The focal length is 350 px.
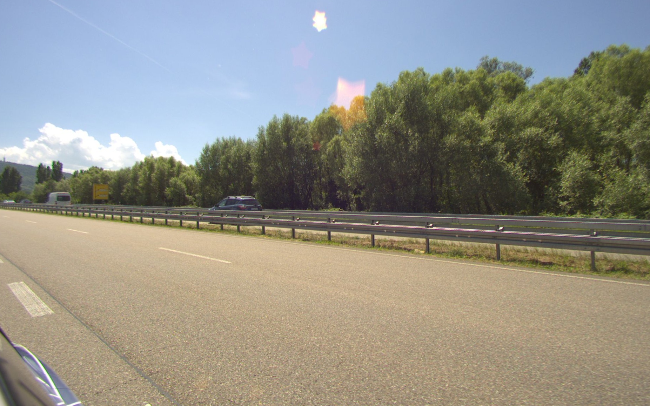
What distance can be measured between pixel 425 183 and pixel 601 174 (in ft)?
42.7

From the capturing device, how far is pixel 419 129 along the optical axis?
28.7 metres

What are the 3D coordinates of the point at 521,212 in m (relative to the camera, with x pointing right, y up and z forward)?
(12.71, -0.60, 22.80)

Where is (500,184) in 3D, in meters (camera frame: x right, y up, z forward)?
(13.09, 1.32, 26.17)

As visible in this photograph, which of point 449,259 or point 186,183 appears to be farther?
point 186,183

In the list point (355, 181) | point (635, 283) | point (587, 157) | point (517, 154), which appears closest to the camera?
point (635, 283)

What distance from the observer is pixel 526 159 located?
27.8m

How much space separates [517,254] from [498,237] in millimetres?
934

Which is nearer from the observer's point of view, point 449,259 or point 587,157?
point 449,259

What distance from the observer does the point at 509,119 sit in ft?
87.9

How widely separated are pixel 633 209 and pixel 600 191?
6.13 ft

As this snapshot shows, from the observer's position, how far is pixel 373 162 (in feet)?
97.9

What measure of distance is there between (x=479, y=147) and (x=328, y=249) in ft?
75.0

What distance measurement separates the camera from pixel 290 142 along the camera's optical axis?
4048cm

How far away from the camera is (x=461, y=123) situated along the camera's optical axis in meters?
27.9

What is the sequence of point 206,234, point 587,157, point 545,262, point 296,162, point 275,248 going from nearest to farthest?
1. point 545,262
2. point 275,248
3. point 206,234
4. point 587,157
5. point 296,162

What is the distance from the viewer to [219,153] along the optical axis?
171ft

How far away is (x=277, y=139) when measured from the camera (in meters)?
40.8

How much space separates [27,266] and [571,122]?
104ft

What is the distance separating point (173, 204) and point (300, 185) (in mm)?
23377

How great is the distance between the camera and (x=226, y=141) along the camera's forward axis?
173 ft

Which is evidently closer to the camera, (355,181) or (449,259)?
(449,259)

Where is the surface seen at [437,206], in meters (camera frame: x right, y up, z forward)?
(9.86, -0.30, 30.66)
